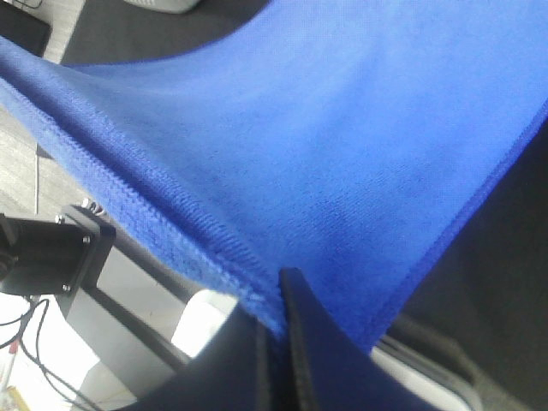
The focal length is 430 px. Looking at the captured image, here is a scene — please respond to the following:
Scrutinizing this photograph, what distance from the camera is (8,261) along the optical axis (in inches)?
20.02

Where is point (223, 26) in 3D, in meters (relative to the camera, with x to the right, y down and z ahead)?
(-0.065, -0.212, 0.556)

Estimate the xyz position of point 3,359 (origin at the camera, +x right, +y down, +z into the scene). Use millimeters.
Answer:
(-799, 498, 1276)

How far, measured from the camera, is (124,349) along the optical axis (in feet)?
1.81

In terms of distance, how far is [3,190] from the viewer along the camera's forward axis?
2.11 meters

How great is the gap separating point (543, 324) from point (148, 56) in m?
0.56

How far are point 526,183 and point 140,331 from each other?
0.47 metres

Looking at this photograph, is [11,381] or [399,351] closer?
[399,351]

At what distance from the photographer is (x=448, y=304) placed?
0.38 m

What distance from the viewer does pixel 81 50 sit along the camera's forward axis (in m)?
0.70

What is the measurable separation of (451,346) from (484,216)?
0.382 feet

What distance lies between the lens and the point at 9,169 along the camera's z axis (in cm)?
210.8

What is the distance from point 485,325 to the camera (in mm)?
365

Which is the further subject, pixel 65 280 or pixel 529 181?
pixel 65 280

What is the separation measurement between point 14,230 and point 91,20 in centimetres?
37.1

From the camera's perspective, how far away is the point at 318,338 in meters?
0.08

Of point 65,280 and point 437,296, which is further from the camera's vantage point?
point 65,280
